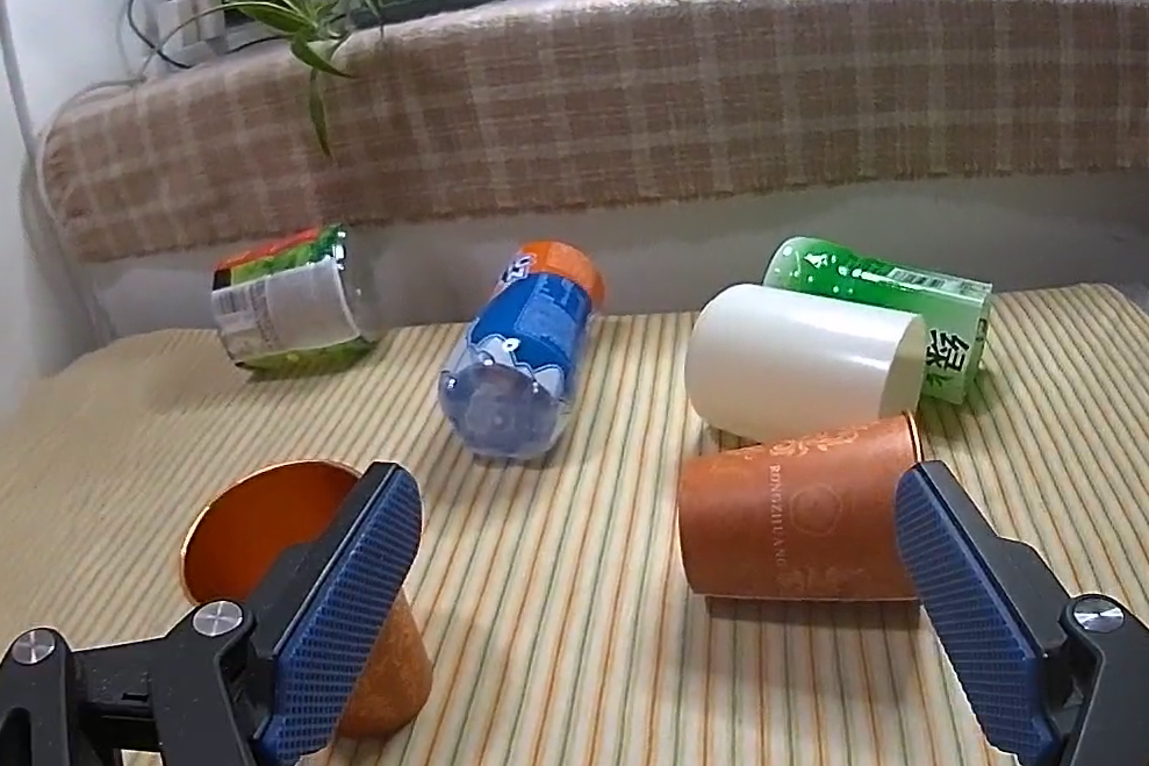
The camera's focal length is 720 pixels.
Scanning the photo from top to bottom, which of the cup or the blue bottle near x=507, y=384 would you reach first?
the blue bottle

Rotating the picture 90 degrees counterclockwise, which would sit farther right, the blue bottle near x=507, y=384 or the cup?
the cup

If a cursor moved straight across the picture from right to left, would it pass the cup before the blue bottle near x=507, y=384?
yes

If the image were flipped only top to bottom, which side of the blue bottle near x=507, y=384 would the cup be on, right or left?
right

